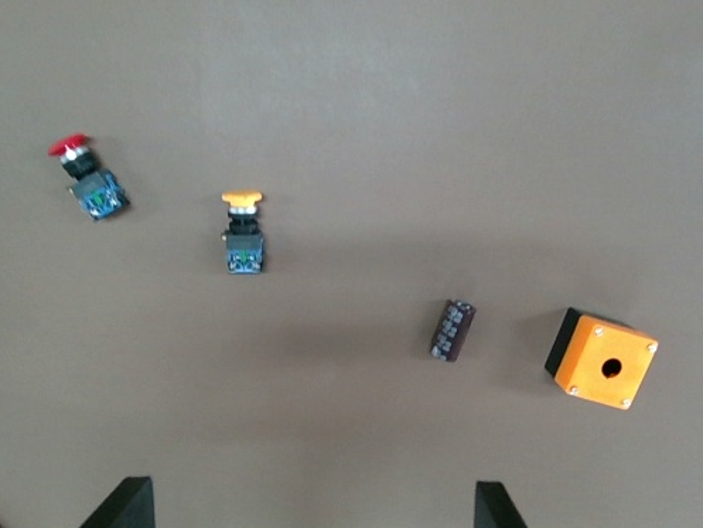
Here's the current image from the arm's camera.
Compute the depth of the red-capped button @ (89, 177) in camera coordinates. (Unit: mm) 528
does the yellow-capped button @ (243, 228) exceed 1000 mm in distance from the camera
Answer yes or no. no
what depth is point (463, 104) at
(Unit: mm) 549
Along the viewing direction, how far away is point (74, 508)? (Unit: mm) 633
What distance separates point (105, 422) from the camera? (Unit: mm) 611
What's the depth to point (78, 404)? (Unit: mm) 605
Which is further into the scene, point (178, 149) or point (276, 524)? point (276, 524)
